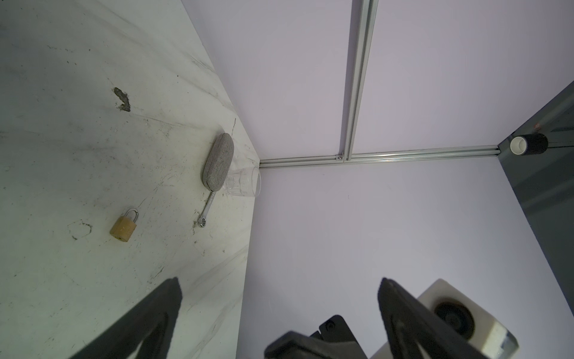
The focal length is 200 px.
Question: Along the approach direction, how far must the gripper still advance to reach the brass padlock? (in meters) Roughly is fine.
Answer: 0.15

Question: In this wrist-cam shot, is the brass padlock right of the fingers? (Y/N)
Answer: N

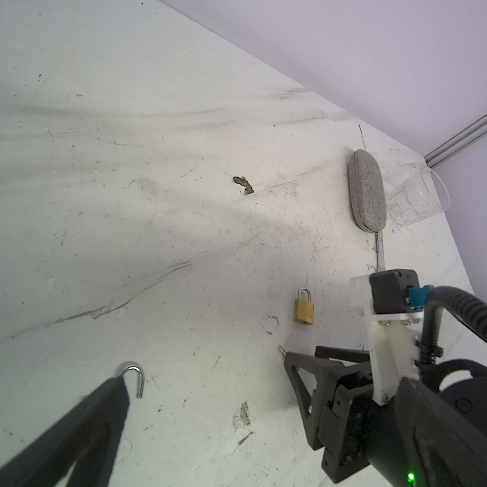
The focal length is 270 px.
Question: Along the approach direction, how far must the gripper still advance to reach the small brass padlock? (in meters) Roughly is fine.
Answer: 0.20

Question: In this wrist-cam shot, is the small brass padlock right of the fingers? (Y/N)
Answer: Y

